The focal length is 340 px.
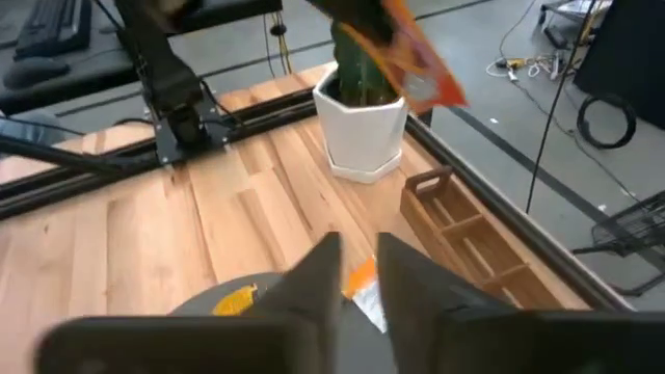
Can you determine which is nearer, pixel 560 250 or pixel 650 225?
pixel 560 250

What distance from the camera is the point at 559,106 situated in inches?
76.62

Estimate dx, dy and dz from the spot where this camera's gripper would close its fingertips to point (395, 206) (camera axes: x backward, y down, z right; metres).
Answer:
(-0.396, 0.007, 0.088)

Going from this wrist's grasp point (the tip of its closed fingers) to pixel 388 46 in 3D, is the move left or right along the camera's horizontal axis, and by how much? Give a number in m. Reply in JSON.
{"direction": "right", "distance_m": 0.022}

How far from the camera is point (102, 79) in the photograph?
0.739 m

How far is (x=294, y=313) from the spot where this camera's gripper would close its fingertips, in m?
0.054

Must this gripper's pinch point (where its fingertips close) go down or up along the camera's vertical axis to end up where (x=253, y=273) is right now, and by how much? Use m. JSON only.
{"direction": "down", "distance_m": 0.093}

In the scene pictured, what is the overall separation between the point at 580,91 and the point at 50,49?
2501mm

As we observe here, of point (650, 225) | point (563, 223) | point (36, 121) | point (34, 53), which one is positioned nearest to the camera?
point (36, 121)

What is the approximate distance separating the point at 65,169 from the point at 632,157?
2210 mm

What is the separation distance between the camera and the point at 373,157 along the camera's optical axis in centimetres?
50.9

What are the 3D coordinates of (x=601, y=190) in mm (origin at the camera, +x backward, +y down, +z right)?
(-1514, 6, 1233)

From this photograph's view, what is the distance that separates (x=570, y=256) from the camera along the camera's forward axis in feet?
1.358

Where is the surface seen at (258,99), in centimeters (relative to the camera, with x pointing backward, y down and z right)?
(-72.4, -19.3, -15.3)

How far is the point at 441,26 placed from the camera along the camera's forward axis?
2796mm

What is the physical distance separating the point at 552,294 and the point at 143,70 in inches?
23.33

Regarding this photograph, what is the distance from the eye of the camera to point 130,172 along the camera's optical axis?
0.582 m

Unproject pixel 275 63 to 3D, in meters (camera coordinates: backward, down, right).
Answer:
(-2.529, -0.942, -0.403)

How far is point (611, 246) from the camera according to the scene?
3.417 ft

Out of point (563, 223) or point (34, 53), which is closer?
point (34, 53)

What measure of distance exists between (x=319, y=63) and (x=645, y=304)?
220.6 centimetres

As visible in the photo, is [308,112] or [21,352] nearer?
[21,352]

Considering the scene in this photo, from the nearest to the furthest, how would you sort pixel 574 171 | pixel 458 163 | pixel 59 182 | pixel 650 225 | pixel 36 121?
pixel 458 163, pixel 59 182, pixel 36 121, pixel 650 225, pixel 574 171

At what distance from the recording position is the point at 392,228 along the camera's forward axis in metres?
0.478

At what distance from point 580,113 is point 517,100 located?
1.110 feet

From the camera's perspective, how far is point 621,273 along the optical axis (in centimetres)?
124.2
